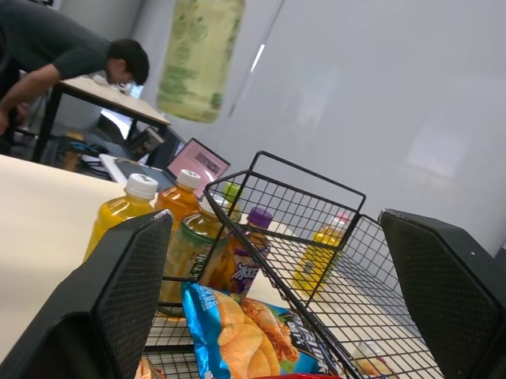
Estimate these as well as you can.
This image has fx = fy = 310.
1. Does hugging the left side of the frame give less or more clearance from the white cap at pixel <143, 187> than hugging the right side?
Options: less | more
less
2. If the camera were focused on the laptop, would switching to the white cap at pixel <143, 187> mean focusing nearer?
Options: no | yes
yes
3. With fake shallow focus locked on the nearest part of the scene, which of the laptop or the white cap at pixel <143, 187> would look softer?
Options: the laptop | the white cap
the laptop
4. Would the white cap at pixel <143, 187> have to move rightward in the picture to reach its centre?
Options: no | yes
yes
